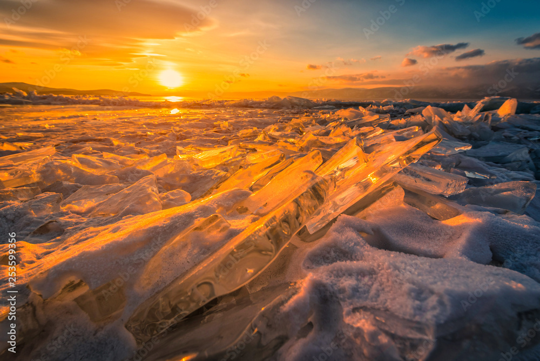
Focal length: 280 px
Based on this photo, what's the distance between the large ice slab @ (500, 195) and the surface at (488, 233)?
The segment joining the large ice slab @ (500, 195) and the surface at (488, 233) has a length of 0.87 metres.
what depth is the large ice slab @ (500, 195) at
From the look of it, the large ice slab @ (500, 195) is 2.33 metres from the camera.
Give me the depth of the surface at (76, 287).
Relative to the camera, the surface at (76, 287) sits at a depth of 1.50 metres.
Which of the surface at (433, 187) and the surface at (488, 233) is at the greater distance from the camera?
In this photo, of the surface at (433, 187) and the surface at (488, 233), the more distant one is the surface at (433, 187).
What depth would a depth sensor at the camera report for the surface at (508, 251)?
Looking through the camera, the surface at (508, 251) is about 1.62 metres away.
Length of the straight line joining the surface at (433, 187) and the surface at (76, 287)?
The surface at (433, 187) and the surface at (76, 287) sit about 2.49 metres from each other.
